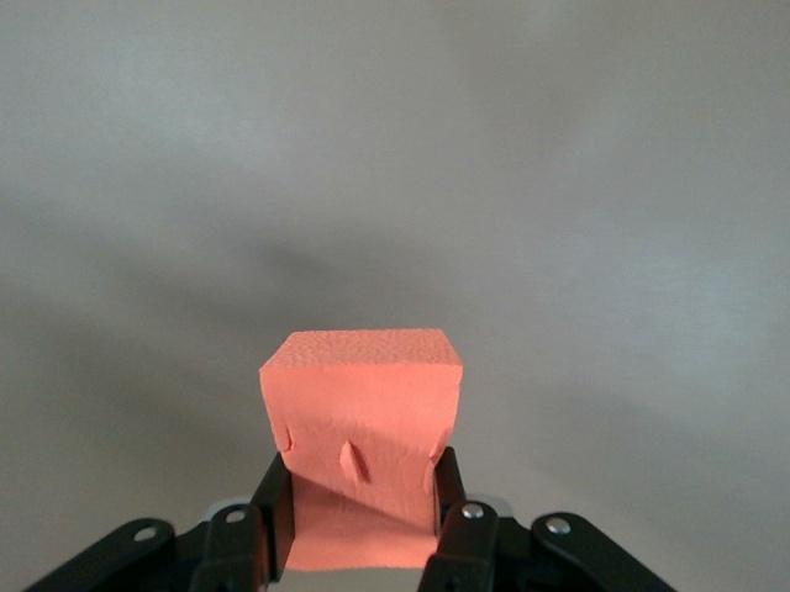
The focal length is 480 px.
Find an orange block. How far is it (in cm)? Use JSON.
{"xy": [361, 401], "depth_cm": 13.4}
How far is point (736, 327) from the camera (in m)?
0.356
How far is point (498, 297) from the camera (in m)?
0.383
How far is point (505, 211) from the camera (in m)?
0.378
